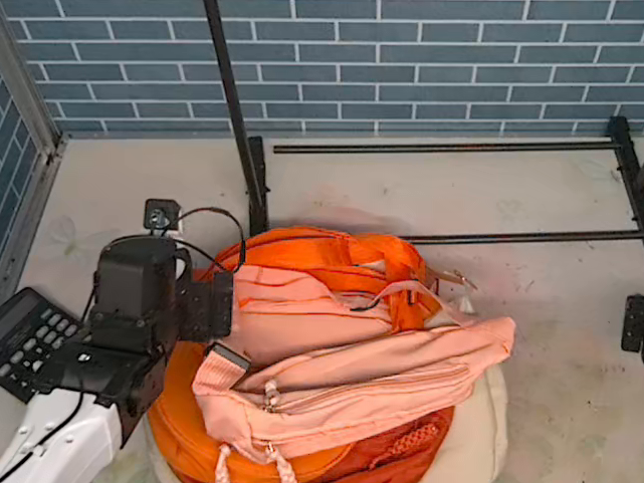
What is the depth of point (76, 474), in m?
0.53
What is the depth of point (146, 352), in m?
0.63
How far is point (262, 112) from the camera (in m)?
1.24
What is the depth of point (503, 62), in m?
1.16
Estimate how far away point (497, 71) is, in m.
1.17
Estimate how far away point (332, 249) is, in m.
0.95
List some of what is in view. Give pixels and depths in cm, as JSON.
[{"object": "black calculator", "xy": [22, 341], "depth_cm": 96.4}, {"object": "black clothes rack", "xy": [635, 181], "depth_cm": 114.4}]
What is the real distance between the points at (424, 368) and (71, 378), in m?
0.34
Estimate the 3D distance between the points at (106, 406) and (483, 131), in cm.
86.3
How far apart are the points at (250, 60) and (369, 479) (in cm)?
67.2
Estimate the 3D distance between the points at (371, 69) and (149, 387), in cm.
68.8
